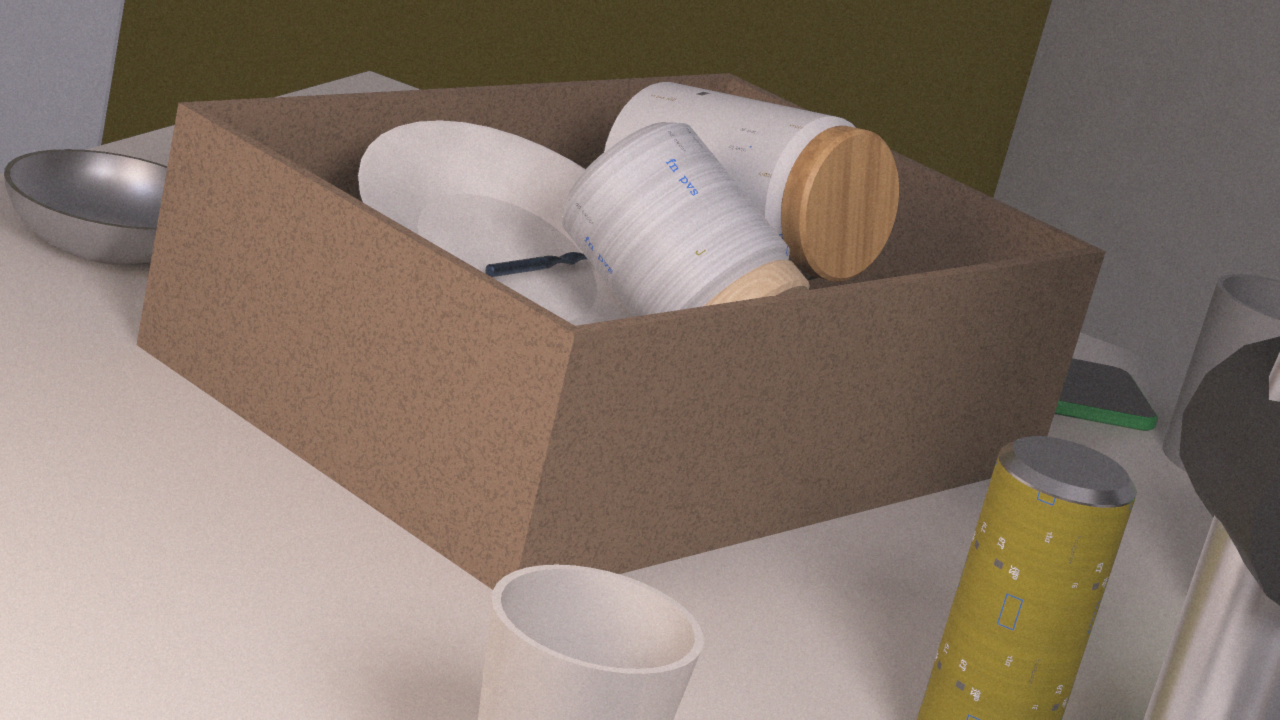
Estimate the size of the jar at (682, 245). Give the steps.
True span ~ 8.6 cm
Endpoints: (607, 150), (727, 302)
Apparent span = sqrt((727 - 607)**2 + (302 - 150)**2) = 194 px
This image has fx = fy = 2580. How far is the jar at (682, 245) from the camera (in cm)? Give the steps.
Distance = focal length * true span / apparent span = 2580 * 8.6 / 194 = 114.4 cm
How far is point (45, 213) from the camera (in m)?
1.253
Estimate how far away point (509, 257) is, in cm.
119.2
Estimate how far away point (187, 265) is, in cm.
117.1
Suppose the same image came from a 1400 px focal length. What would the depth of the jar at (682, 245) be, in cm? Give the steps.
Distance = focal length * true span / apparent span = 1400 * 8.6 / 194 = 62.1 cm
